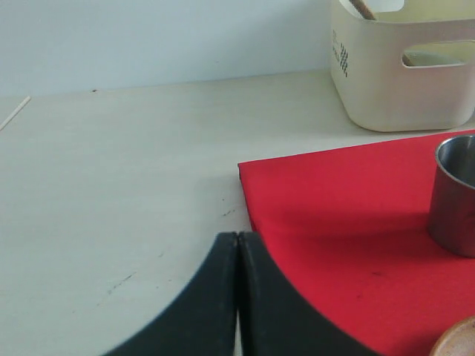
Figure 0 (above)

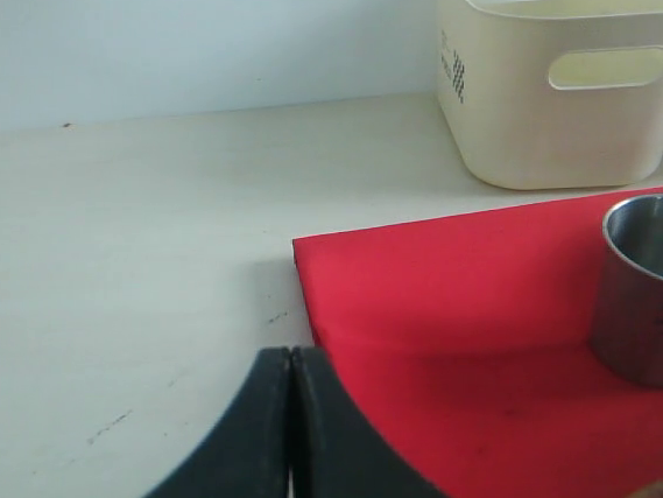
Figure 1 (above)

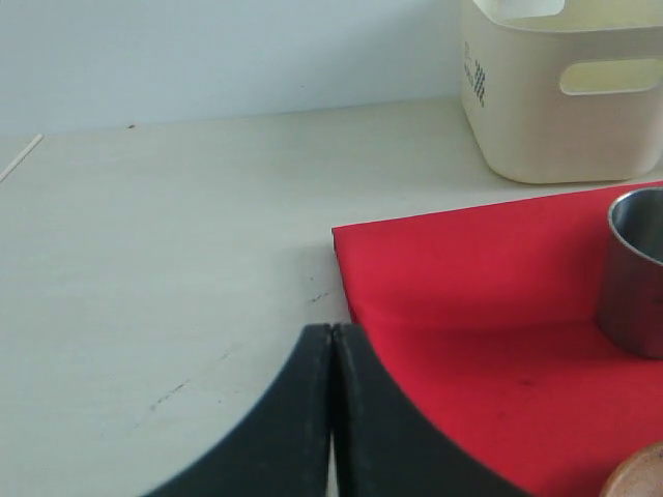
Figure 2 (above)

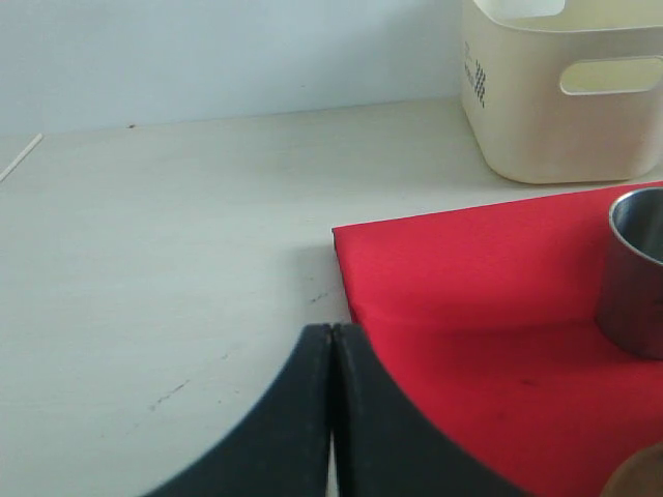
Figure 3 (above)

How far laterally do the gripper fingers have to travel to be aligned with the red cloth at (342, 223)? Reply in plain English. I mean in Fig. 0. The sideways correction needed to align the end effector with the red cloth at (342, 223) is 9.7 centimetres right.
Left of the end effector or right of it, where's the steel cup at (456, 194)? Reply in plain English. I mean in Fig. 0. To bring the tool in line with the steel cup at (456, 194), nudge it right.
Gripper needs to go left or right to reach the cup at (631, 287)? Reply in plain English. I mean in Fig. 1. Compared with the jaws, the cup at (631, 287) is off to the right.
